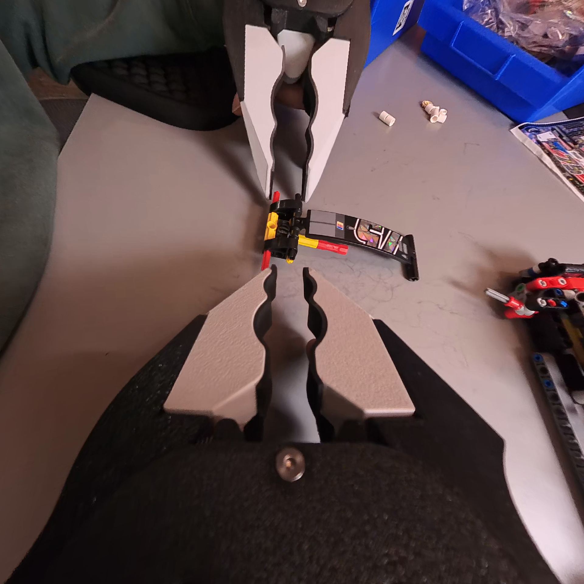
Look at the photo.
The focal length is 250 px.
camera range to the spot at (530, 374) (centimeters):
17
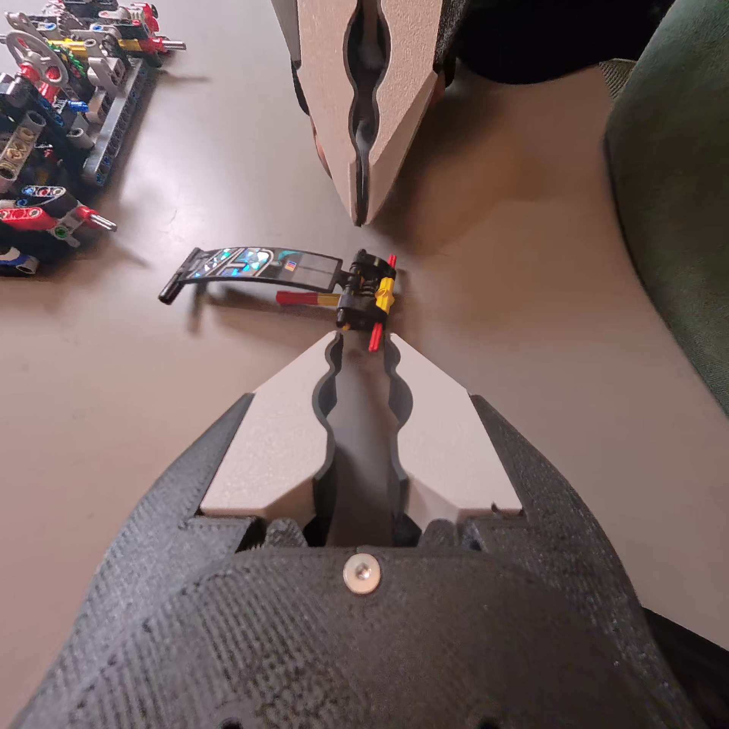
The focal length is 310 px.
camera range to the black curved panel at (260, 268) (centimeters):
15
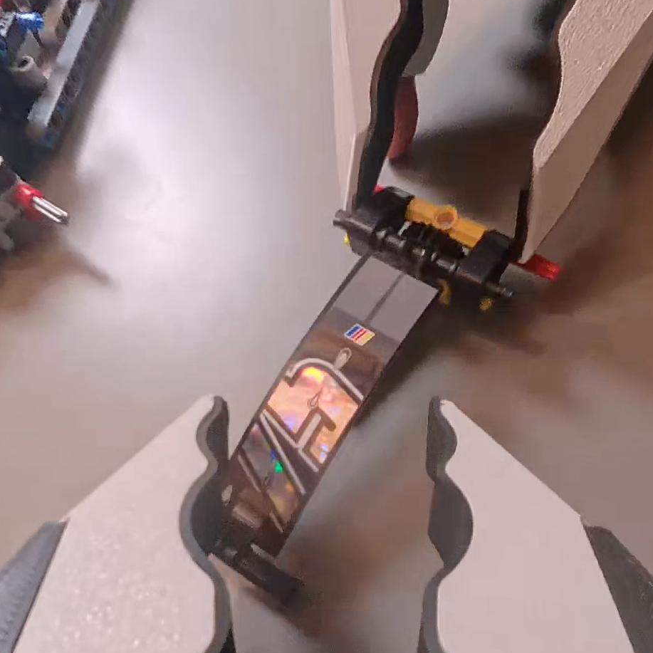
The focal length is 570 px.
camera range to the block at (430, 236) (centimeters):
17
